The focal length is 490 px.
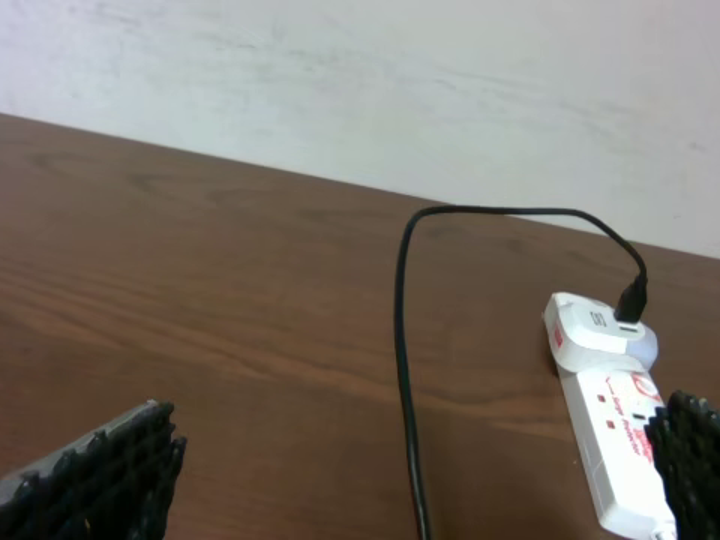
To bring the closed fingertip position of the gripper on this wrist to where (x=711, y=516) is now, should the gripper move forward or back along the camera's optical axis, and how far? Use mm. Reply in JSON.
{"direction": "back", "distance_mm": 18}

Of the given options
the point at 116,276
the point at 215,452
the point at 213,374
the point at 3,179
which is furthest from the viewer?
the point at 3,179

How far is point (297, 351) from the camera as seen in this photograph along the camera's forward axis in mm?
353

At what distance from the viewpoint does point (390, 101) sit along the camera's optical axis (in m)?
0.57

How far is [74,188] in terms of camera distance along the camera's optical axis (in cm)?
53.3

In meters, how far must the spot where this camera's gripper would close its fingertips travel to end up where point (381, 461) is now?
0.20

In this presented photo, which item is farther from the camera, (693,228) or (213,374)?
(693,228)

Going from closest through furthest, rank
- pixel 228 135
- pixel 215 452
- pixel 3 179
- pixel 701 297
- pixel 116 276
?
pixel 215 452 → pixel 116 276 → pixel 701 297 → pixel 3 179 → pixel 228 135

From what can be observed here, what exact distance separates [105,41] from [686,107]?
2.209ft

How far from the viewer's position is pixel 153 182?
0.57 metres

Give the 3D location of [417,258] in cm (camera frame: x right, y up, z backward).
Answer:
(5.9, 1.1, -48.6)

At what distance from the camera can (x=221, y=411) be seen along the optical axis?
0.30 metres

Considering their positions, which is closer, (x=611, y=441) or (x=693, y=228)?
(x=611, y=441)

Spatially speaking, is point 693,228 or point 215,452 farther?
point 693,228

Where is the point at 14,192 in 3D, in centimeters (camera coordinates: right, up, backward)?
(-34.2, 7.7, -51.2)

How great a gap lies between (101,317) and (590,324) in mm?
348

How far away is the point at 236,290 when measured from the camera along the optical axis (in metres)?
0.41

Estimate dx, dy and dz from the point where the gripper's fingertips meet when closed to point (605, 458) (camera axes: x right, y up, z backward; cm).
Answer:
(13.6, -7.6, -17.9)

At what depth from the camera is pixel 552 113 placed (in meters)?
0.54

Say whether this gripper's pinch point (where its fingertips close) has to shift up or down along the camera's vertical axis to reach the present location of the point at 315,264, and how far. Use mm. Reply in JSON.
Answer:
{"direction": "up", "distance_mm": 39}

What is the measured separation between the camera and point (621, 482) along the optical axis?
261 millimetres

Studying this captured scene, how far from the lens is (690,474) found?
0.08 meters

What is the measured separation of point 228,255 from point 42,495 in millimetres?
391

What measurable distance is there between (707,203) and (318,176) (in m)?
0.48

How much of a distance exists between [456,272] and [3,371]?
1.157 feet

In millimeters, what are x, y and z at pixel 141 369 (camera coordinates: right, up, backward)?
(-139, -64, -325)

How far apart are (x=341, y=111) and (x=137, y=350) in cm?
36.8
